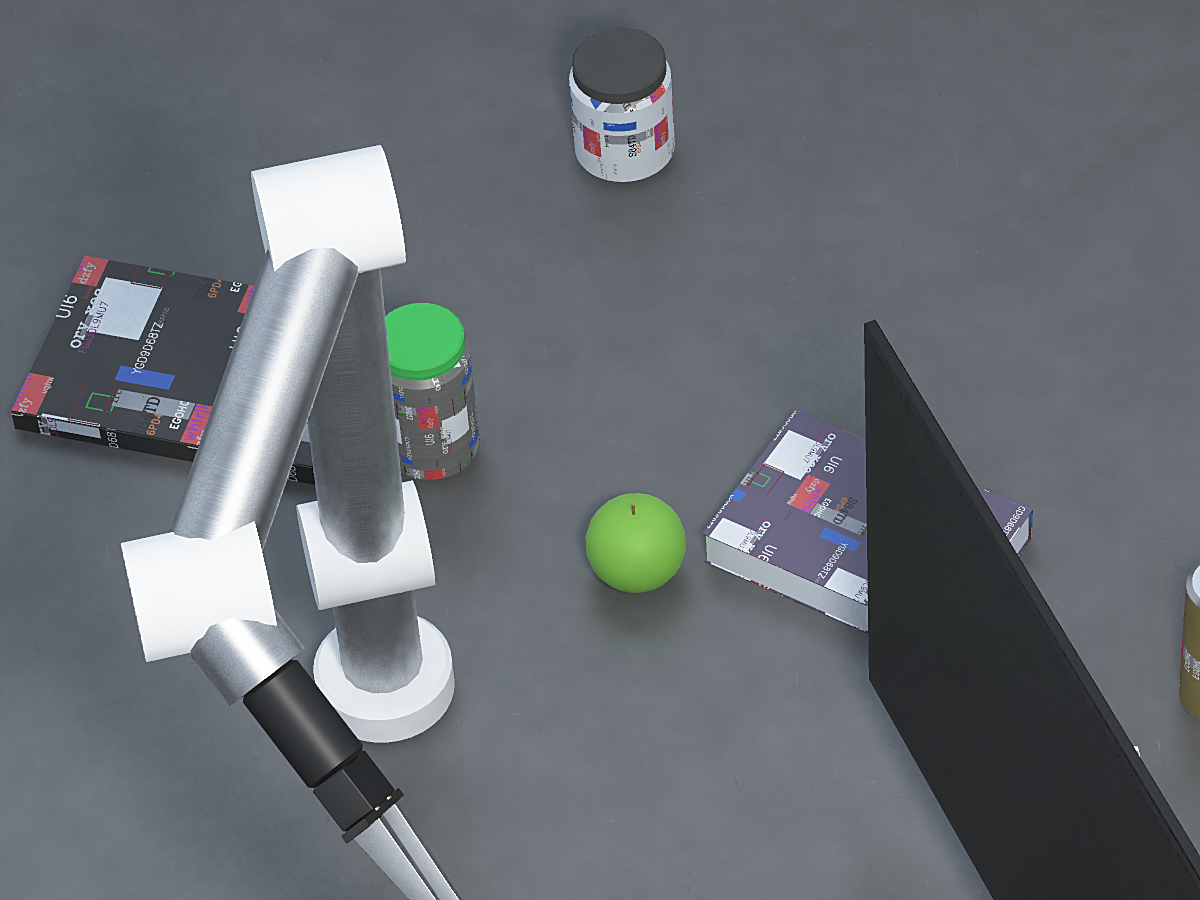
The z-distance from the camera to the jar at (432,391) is 11.6 feet.
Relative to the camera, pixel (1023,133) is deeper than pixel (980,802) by 2.2 feet.
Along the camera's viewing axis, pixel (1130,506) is 11.7 feet out.
